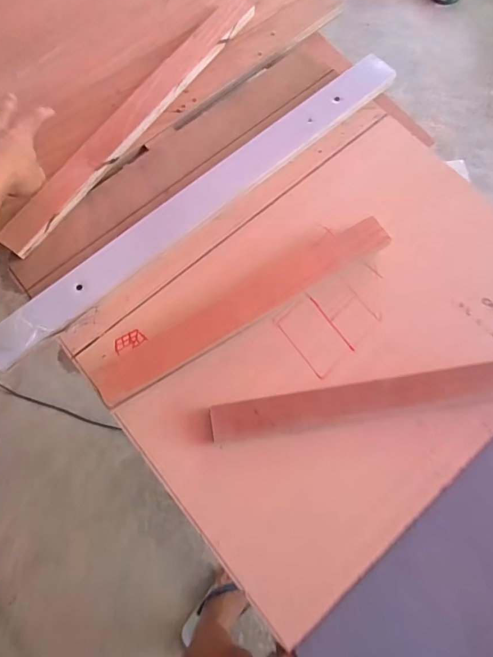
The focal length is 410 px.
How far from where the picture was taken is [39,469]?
123.4 centimetres

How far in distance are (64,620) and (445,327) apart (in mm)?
1228

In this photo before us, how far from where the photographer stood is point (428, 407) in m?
0.490

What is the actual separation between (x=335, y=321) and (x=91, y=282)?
1.041 feet

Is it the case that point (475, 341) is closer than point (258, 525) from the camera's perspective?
No

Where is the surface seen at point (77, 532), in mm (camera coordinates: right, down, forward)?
(-485, 582, 1198)

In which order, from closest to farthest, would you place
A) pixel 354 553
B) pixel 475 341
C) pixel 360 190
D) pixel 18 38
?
pixel 354 553 → pixel 475 341 → pixel 360 190 → pixel 18 38

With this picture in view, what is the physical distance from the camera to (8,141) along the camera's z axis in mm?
464

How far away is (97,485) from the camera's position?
1.245 metres

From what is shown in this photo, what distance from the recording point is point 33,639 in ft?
3.601

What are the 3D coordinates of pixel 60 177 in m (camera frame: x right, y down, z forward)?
(-0.260, -0.212, 0.560)

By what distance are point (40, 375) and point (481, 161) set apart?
1838 millimetres

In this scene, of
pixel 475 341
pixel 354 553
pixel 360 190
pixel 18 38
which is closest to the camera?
pixel 354 553

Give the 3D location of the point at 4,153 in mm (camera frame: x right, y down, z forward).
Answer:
(-269, -195, 443)

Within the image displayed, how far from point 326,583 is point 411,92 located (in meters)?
1.955

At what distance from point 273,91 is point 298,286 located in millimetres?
346

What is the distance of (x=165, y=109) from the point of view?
23.72 inches

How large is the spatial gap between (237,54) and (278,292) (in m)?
0.425

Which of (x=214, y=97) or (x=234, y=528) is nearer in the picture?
(x=234, y=528)

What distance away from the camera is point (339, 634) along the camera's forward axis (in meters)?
0.445

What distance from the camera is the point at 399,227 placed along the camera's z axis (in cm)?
54.4

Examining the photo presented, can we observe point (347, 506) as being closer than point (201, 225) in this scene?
Yes

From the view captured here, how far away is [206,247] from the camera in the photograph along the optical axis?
1.788 ft
